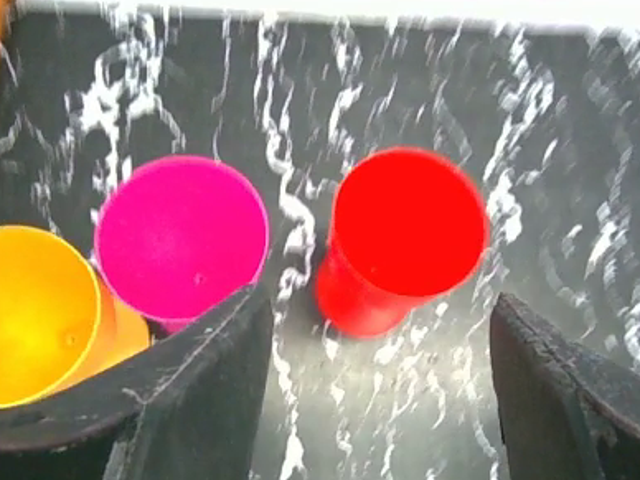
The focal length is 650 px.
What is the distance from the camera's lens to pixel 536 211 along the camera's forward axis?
1.718 ft

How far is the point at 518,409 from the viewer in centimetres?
11.4

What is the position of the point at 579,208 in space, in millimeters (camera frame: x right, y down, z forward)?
(220, -26, 527)

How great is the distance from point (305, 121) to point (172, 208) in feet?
0.669

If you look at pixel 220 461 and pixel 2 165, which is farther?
pixel 2 165

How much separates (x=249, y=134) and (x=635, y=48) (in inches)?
14.42

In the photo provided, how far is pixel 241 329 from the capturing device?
12.4cm

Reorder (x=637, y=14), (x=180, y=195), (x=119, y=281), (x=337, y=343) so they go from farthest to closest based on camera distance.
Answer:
(x=637, y=14) > (x=337, y=343) > (x=180, y=195) > (x=119, y=281)

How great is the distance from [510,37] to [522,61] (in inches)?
1.01

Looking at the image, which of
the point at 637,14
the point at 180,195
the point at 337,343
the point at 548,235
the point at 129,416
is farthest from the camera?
the point at 637,14

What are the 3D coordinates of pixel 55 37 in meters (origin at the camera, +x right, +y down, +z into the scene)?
(-0.206, -0.159, 0.523)

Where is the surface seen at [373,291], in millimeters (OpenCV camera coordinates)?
(28, 26, 332)

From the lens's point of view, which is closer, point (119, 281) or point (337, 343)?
point (119, 281)

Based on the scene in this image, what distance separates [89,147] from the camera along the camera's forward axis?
1.652ft

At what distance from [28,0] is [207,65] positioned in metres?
0.148

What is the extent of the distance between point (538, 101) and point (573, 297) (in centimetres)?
17.4

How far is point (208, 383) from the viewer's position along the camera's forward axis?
10.3 centimetres

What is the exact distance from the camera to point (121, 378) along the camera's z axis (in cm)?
9.5

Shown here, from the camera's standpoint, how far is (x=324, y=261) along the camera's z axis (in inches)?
19.20

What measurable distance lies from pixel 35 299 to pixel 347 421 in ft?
0.729

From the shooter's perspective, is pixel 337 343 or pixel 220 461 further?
pixel 337 343

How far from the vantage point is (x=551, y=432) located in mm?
91

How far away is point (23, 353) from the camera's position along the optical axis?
1.267ft
